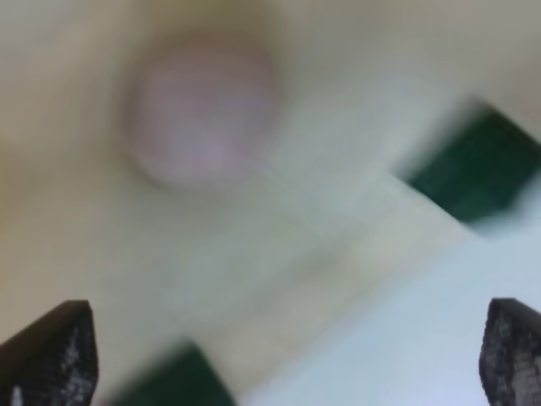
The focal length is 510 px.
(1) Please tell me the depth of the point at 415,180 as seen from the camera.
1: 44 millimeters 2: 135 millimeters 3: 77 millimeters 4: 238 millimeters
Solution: 4: 238 millimeters
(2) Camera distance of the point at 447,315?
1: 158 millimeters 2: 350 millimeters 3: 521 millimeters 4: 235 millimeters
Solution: 4: 235 millimeters
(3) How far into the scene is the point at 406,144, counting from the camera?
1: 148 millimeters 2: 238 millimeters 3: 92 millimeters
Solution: 2: 238 millimeters
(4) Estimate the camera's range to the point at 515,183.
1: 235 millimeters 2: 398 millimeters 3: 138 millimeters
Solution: 1: 235 millimeters
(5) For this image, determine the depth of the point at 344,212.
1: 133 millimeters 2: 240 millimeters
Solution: 2: 240 millimeters
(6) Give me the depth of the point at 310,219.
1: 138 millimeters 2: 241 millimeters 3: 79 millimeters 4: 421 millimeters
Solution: 2: 241 millimeters
